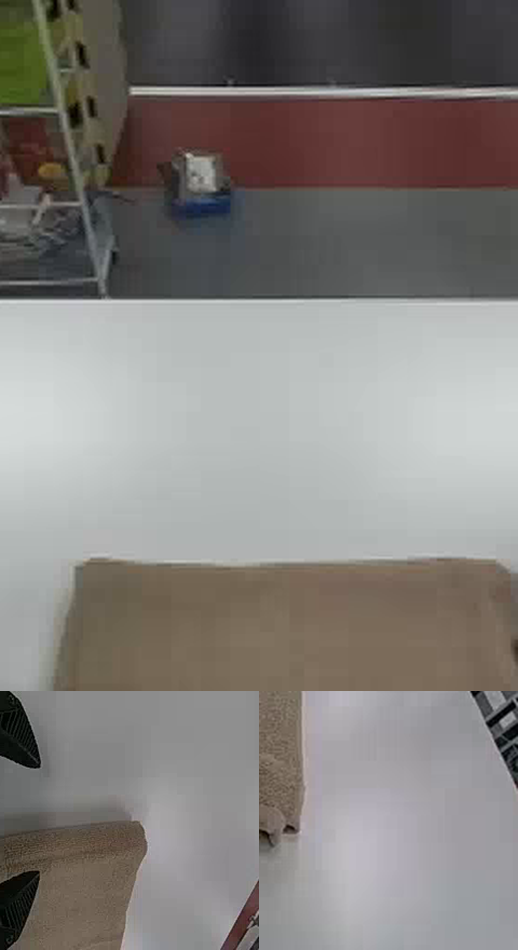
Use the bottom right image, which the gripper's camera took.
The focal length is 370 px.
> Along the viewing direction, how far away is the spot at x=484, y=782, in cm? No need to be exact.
52 cm.
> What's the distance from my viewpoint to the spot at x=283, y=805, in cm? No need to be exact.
24 cm.
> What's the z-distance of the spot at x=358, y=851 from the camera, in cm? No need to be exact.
27 cm.
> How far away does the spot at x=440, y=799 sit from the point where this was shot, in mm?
407 mm.
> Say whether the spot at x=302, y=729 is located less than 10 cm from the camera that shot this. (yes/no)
No.
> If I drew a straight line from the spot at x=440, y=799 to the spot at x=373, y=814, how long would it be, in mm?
116 mm.
